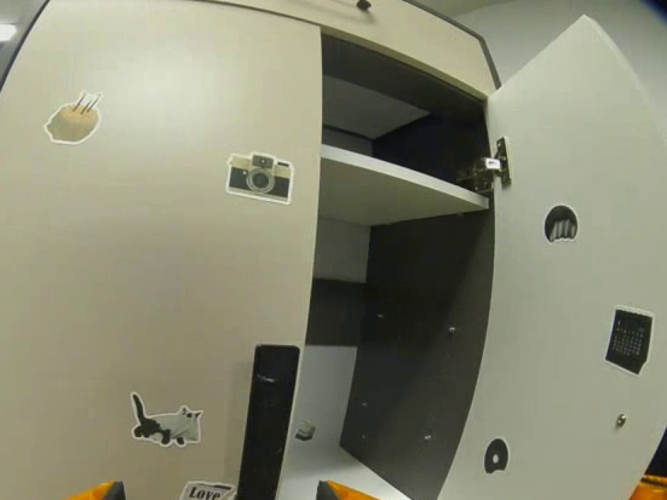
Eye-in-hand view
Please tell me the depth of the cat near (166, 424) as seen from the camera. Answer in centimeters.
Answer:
22.6 cm
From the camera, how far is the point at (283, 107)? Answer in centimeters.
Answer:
29.2 cm
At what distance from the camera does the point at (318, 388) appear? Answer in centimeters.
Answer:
60.5 cm
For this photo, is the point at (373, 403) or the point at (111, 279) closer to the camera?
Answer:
the point at (111, 279)
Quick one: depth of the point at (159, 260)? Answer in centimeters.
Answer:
23.6 cm
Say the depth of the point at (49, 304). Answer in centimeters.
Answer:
19.7 cm
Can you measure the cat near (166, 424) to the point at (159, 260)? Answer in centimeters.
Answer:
13.3 cm
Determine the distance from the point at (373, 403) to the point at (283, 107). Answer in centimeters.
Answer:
50.2 cm
